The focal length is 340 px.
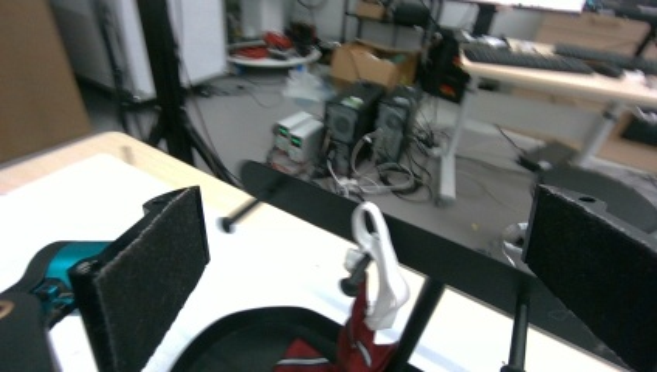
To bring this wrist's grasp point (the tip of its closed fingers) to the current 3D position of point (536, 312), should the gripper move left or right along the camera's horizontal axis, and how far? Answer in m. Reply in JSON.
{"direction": "right", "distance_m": 0.078}

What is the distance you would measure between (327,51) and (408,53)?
89.5cm

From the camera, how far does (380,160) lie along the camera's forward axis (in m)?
1.751

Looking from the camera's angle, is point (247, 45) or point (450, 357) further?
point (247, 45)

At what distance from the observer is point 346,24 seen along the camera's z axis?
3.001 meters

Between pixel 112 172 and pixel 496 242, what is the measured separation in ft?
4.373

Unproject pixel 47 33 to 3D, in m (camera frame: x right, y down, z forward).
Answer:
(-1.239, -0.672, 1.477)

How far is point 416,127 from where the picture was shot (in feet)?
6.942

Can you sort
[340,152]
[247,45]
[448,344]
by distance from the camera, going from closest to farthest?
[448,344]
[340,152]
[247,45]

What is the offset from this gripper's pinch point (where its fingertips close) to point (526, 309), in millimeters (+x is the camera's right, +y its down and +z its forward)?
(72, 44, 25)

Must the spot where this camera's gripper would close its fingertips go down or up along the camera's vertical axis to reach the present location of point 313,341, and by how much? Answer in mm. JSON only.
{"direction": "down", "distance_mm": 132}

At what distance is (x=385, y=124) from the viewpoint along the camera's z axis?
1644mm

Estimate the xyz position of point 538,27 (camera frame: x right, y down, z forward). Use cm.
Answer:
(118.8, -89.5, 188.7)

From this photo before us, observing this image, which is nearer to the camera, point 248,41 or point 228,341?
point 228,341

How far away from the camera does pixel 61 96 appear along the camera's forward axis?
1613 millimetres

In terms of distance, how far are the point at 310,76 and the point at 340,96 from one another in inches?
48.78

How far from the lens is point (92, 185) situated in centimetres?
45.4

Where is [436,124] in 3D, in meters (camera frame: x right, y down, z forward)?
(0.737, -0.414, 2.295)

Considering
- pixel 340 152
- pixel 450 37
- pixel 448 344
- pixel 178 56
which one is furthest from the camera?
pixel 450 37

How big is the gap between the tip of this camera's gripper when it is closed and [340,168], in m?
1.579

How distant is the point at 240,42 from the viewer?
272.5 centimetres

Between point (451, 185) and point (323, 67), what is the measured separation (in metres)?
1.952

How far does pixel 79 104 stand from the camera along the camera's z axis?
1696mm

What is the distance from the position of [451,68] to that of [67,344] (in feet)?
8.851

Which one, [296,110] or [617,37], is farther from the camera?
[296,110]

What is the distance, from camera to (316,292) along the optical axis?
0.347 metres

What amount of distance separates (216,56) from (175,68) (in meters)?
1.250
